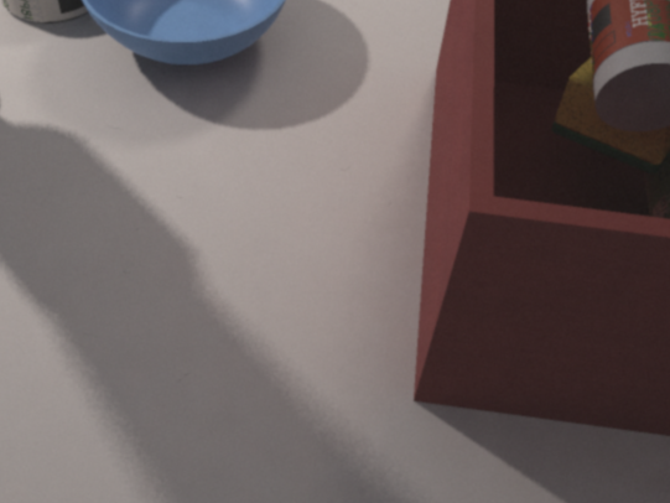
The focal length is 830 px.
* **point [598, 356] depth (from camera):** 42.3 cm.
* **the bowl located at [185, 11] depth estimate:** 68.7 cm.
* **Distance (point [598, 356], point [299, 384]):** 16.9 cm.
